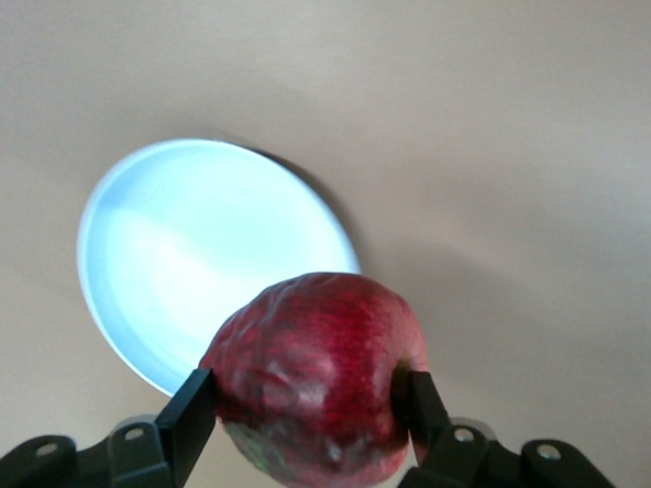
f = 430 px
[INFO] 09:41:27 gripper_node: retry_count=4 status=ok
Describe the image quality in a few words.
Slightly soft, with overexposed glare
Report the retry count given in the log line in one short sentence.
The retry count is 4.
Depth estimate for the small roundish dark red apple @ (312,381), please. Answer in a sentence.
Seen from the camera, the small roundish dark red apple @ (312,381) lies at a depth of 12.7cm.
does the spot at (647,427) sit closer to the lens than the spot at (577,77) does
Nope
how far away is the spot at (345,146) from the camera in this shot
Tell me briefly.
The scene depth at the spot at (345,146) is 26.5cm.
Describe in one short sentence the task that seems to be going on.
The gripper is holding a red apple near a pale round dish, perhaps to place it there.
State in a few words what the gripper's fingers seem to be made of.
Black plastic, by the look
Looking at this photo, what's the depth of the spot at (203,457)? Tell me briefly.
The depth of the spot at (203,457) is 37.2cm.
